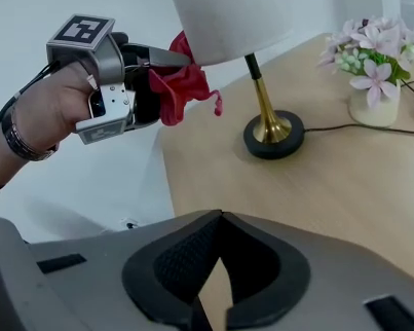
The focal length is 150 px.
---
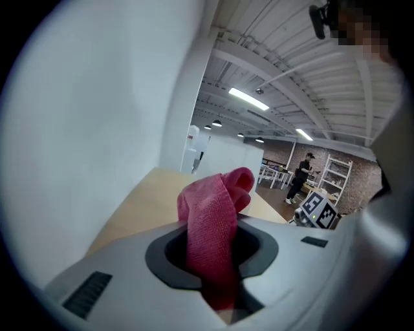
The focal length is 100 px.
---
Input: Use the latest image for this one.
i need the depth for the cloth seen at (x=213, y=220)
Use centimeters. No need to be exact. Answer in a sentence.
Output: Seen from the camera, the cloth seen at (x=213, y=220) lies at a depth of 7 centimeters.
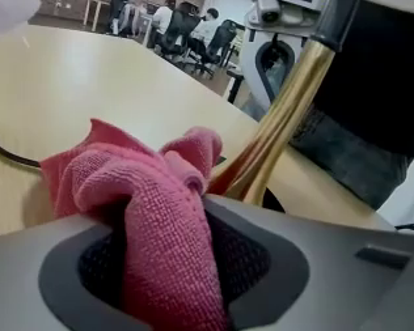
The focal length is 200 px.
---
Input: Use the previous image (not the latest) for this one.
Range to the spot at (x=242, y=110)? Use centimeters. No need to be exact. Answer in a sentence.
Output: Along the camera's viewing axis, the spot at (x=242, y=110) is 426 centimeters out.
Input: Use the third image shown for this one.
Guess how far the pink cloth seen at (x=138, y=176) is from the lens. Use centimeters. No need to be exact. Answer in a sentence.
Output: In camera coordinates, the pink cloth seen at (x=138, y=176) has a depth of 8 centimeters.
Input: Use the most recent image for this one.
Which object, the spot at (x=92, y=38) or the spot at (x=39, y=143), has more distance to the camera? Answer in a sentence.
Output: Of the pair the spot at (x=92, y=38) and the spot at (x=39, y=143), the one farther out is the spot at (x=92, y=38).
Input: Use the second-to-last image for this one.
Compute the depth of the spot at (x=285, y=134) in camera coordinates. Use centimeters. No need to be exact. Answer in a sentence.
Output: The range from the camera to the spot at (x=285, y=134) is 464 centimeters.
